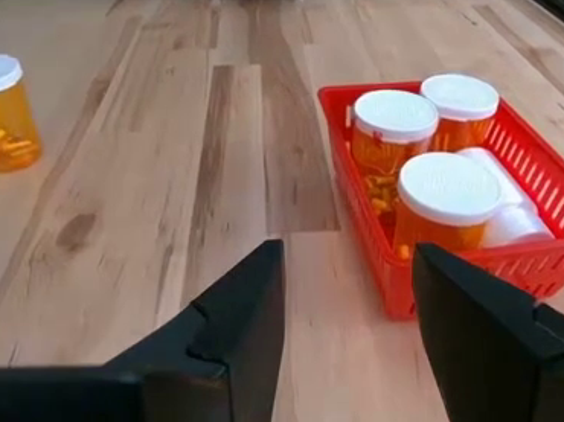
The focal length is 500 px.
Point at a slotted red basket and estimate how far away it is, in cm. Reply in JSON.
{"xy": [535, 265], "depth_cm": 21.7}
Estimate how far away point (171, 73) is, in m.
0.45
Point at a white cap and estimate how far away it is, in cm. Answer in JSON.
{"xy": [447, 186], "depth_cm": 21.8}
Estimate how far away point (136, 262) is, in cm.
26.7
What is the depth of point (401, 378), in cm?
21.7
